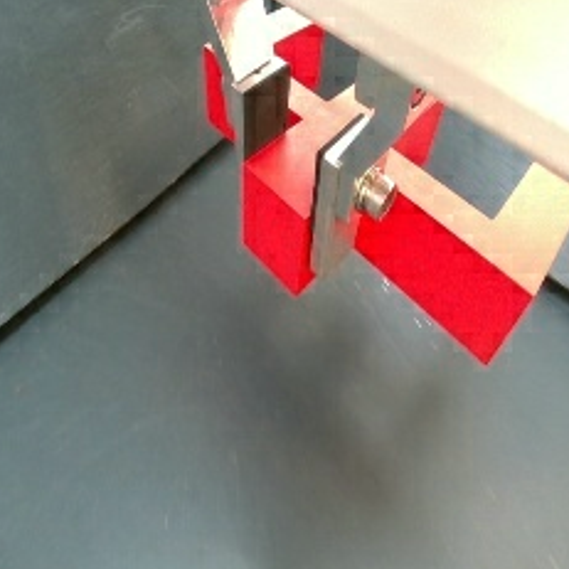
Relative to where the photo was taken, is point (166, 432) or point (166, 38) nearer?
point (166, 432)

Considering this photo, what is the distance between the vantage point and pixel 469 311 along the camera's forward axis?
0.478ft

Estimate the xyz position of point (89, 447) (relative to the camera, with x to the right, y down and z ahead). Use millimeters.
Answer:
(-95, 60, 182)

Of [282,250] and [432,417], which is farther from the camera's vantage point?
[432,417]

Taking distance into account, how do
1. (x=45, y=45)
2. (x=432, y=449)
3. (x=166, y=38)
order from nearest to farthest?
(x=432, y=449) → (x=45, y=45) → (x=166, y=38)

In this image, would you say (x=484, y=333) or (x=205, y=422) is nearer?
(x=484, y=333)

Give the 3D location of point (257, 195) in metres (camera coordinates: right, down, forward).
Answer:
(-0.011, -0.026, 0.150)

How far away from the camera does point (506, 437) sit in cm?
19.6

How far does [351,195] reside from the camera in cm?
12.1

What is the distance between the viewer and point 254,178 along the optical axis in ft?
0.484

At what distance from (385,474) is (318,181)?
0.377ft

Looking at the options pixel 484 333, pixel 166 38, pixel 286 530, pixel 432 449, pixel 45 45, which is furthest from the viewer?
pixel 166 38

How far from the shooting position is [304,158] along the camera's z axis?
15.4cm

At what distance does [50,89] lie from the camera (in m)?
0.215

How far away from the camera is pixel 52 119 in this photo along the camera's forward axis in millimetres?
216

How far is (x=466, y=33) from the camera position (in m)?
0.065

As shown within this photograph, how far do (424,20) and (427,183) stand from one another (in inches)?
3.55

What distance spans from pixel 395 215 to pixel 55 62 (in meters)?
0.201

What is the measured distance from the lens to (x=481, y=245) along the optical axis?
0.453ft

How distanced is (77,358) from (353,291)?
0.523 ft

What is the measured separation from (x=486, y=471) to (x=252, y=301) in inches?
5.39

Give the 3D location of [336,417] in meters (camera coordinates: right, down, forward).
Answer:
(0.026, 0.051, 0.196)

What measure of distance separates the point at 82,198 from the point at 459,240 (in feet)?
0.670
